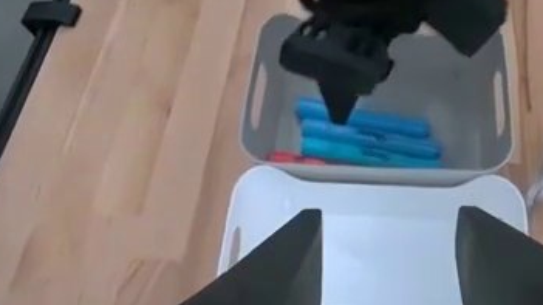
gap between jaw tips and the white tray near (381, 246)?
29.4 centimetres
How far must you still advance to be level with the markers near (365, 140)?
29.9 centimetres
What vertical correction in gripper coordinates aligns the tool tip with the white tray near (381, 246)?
down 16.0 centimetres
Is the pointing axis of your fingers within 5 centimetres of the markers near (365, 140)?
no
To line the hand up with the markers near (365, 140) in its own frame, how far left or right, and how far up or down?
right 0.6 centimetres, down 9.0 centimetres
